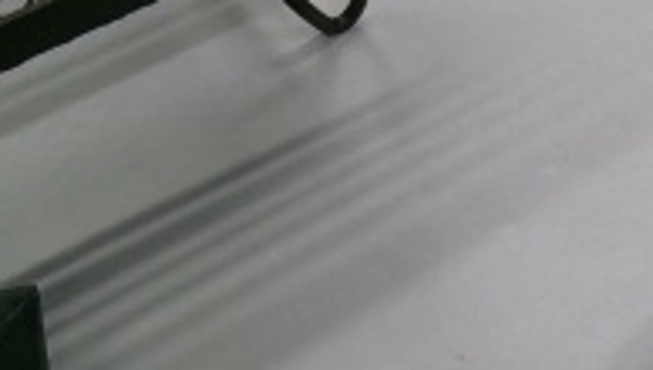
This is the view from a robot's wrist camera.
(1) Guess how far point <250, 72> is from the lens. Measure in inches.
Solution: The depth is 5.0 in.
(2) Guess how far point <627, 351> is from the lens. Measure in inches.
Solution: The depth is 3.9 in.
(3) Guess how far point <439, 297> is from the lens. Measure in inches.
Solution: The depth is 4.1 in.
(4) Guess how far point <462, 58> is from the lens. Measure in inches.
Solution: The depth is 5.0 in.
(5) Guess how far point <297, 277> is from the lens. Measure in inches.
Solution: The depth is 4.2 in.
